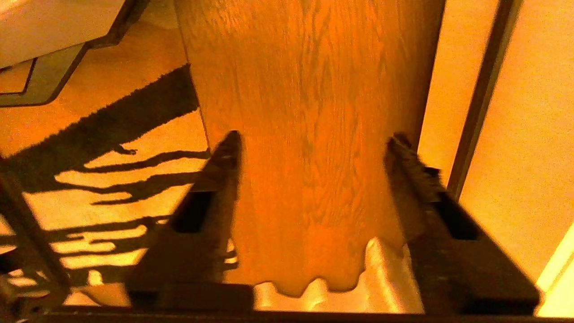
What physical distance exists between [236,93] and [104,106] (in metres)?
0.27

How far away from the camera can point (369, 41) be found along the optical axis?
1.914ft

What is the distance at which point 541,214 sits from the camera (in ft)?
1.00

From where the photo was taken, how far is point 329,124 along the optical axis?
2.185 ft

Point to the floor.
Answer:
[309,89]

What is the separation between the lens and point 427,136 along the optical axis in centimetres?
52.3

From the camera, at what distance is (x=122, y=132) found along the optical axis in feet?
2.02

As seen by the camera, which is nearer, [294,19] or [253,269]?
[294,19]

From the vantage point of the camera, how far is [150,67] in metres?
0.56

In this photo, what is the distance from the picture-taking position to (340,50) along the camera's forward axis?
58.7 centimetres

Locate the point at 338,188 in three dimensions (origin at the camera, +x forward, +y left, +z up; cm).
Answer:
(75.9, -12.6, -6.4)

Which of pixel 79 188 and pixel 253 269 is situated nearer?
pixel 79 188

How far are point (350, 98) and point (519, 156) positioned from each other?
367 mm

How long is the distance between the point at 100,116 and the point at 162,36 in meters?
0.22

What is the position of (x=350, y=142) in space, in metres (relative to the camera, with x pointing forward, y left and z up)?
(0.695, -0.145, 0.050)

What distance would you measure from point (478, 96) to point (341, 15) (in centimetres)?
30.7

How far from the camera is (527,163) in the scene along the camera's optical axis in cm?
31.4

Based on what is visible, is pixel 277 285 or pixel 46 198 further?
pixel 277 285
